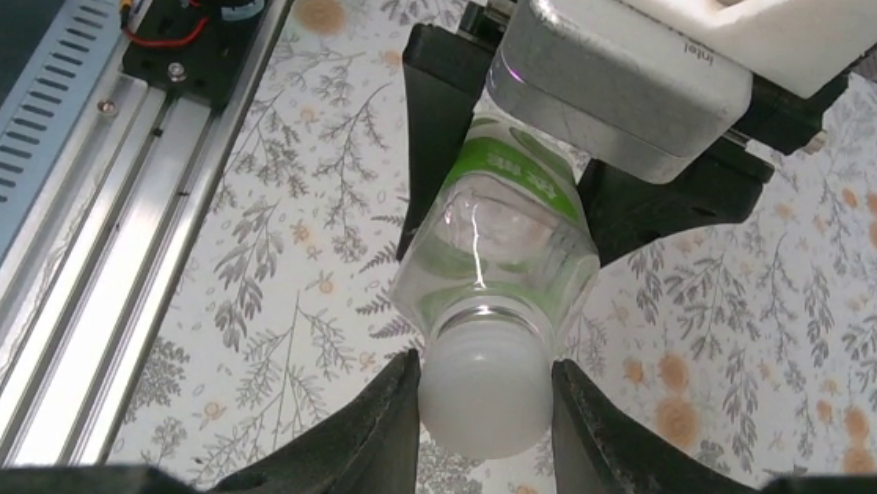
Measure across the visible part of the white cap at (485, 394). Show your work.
Physical size: about 3.5 cm
Opposite edges: (485, 318), (485, 458)
Size in the image = 458 - 318 = 140 px
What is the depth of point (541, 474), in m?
0.438
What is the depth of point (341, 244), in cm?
44.1
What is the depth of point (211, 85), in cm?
43.8
